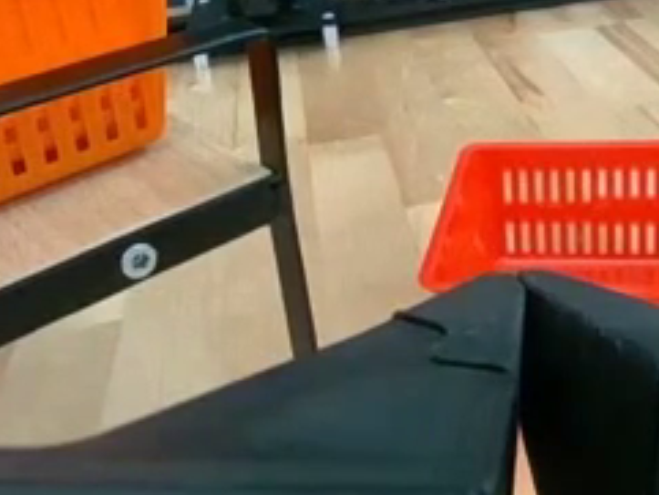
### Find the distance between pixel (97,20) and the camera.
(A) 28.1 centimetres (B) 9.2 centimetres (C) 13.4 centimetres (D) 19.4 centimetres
(D) 19.4 centimetres

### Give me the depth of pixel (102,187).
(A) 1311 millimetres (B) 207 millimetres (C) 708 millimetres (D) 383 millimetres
(B) 207 millimetres

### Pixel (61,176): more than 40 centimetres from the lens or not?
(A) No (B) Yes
(A) No

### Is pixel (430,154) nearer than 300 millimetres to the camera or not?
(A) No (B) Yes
(A) No

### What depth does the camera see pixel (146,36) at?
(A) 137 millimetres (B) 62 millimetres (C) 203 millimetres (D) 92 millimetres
(C) 203 millimetres

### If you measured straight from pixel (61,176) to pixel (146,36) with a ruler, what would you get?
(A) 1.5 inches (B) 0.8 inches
(A) 1.5 inches

